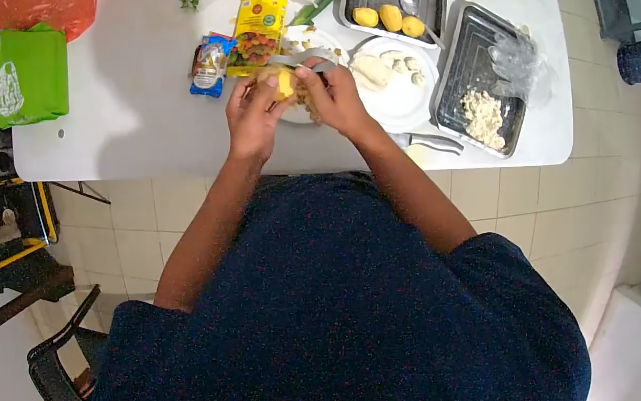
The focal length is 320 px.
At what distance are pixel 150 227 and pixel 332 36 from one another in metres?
1.337

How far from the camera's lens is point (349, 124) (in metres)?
0.438

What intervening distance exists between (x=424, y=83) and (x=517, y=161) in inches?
12.73

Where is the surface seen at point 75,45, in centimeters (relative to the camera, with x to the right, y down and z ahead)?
(-67.1, -41.9, 62.0)

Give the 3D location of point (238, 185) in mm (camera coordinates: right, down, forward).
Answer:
(-117, -21, 454)

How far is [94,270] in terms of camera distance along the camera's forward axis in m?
1.536

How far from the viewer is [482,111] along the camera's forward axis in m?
0.686

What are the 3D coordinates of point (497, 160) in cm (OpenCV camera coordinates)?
(45.2, -8.9, 72.7)

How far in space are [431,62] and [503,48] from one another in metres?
0.230

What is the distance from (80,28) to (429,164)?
994 mm

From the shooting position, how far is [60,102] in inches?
25.15

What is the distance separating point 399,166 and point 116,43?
0.784 meters

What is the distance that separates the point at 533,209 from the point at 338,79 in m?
1.629

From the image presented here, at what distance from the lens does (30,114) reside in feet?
1.903

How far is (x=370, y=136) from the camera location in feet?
1.442

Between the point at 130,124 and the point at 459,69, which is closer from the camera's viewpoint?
the point at 459,69

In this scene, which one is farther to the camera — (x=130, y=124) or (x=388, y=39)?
(x=130, y=124)

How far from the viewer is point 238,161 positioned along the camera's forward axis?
1.492 feet

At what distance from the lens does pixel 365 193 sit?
0.451 m

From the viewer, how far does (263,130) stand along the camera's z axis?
47.3cm
